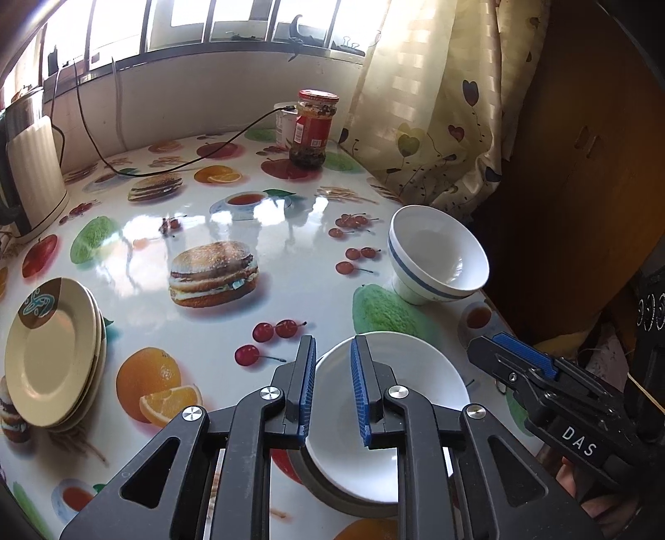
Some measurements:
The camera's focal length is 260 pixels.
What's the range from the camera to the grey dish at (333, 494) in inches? 4.4
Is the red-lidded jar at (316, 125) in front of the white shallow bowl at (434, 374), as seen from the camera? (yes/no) No.
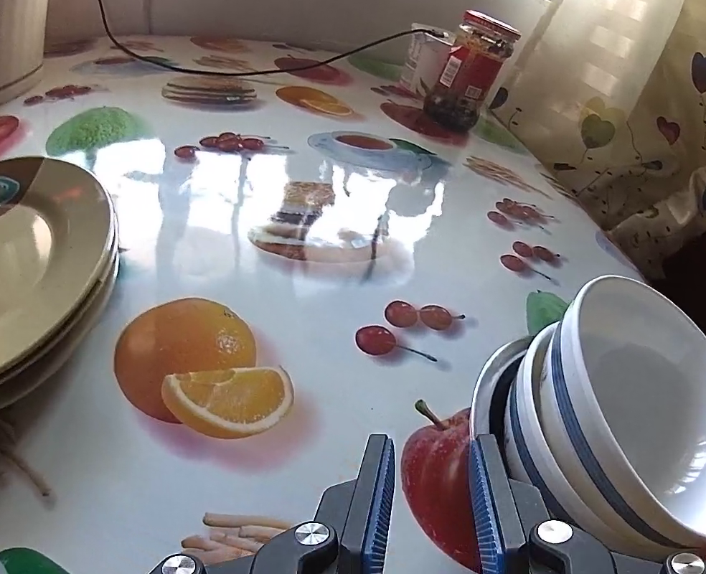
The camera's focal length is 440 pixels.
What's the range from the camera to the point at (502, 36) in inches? 15.5
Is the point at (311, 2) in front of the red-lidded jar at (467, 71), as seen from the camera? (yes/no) No.
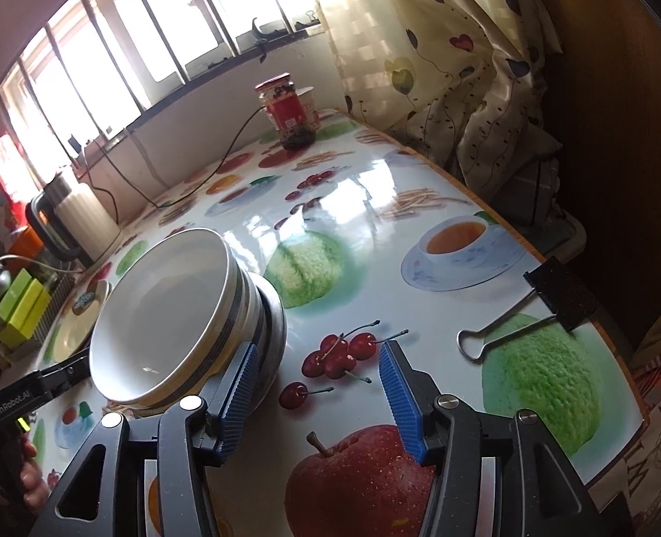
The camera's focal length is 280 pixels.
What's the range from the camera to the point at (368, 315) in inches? 7.2
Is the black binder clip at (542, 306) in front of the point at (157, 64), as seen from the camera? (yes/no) Yes.
